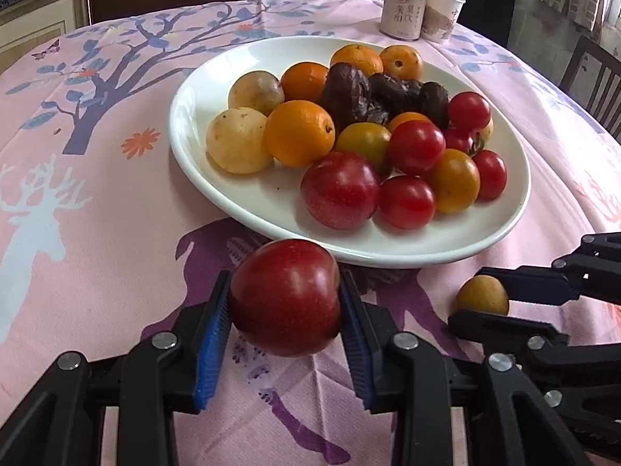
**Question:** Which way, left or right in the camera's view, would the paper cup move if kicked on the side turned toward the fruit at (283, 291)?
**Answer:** Right

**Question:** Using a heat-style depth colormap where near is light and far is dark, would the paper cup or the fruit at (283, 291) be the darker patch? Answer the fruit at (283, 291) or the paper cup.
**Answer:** The paper cup

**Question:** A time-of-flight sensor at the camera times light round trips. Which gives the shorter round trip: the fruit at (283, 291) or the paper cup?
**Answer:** The fruit

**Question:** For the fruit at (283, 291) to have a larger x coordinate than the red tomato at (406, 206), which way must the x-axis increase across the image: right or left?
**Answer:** Left

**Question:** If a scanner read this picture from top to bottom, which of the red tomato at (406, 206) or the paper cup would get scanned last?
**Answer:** The red tomato

